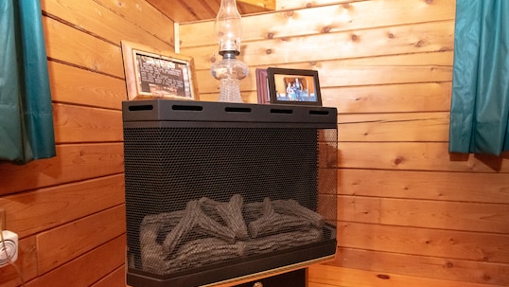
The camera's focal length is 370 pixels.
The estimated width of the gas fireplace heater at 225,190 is 2.1 ft.
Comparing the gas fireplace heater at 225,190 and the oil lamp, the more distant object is the oil lamp.
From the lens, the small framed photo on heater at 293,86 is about 4.8 ft away.
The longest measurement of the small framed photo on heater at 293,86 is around 0.7 ft.
